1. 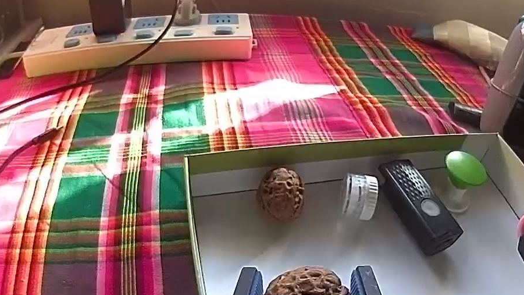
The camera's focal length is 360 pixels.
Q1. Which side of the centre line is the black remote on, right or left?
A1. right

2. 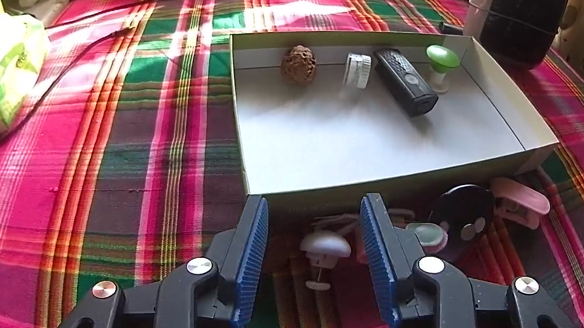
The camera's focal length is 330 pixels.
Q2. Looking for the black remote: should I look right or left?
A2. right

